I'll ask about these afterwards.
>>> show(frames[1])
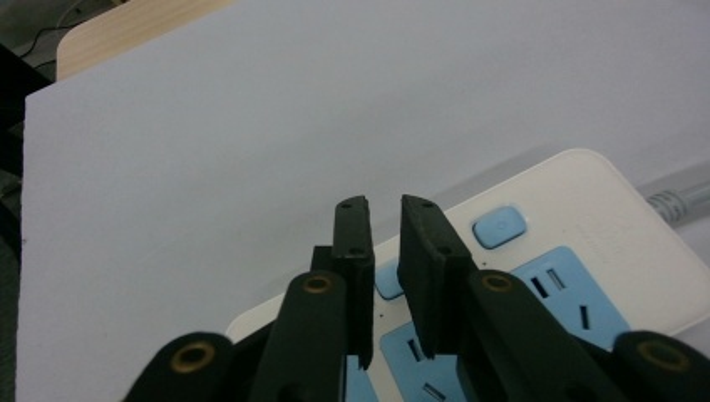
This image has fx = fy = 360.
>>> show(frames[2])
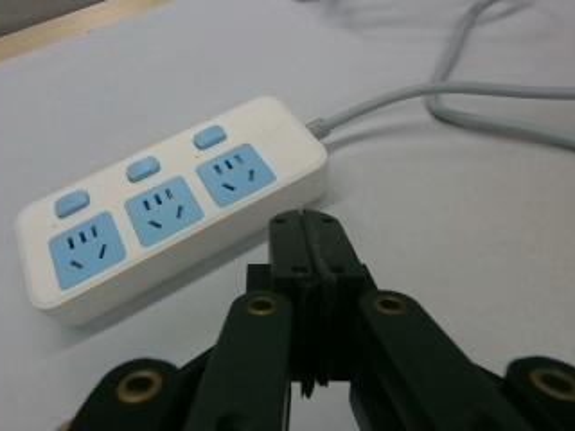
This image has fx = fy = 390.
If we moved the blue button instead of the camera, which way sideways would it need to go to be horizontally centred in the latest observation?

Right

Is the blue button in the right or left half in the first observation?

Right

